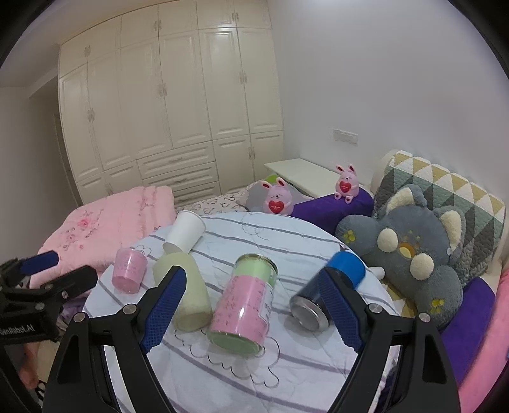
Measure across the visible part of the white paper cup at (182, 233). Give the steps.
Actual size ~ 6.0 cm
Edges: (171, 228), (197, 241)
Size in the image = sqrt((197 - 171)**2 + (241 - 228)**2) = 29 px
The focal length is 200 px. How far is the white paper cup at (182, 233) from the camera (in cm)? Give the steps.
Distance = focal length * actual size / size in the image = 200 * 6.0 / 29 = 41.4 cm
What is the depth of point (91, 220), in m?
0.95
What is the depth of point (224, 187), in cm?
211.3
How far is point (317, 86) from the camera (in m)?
1.25
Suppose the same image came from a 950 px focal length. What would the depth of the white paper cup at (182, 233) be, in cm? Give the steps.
Distance = focal length * actual size / size in the image = 950 * 6.0 / 29 = 196.6 cm
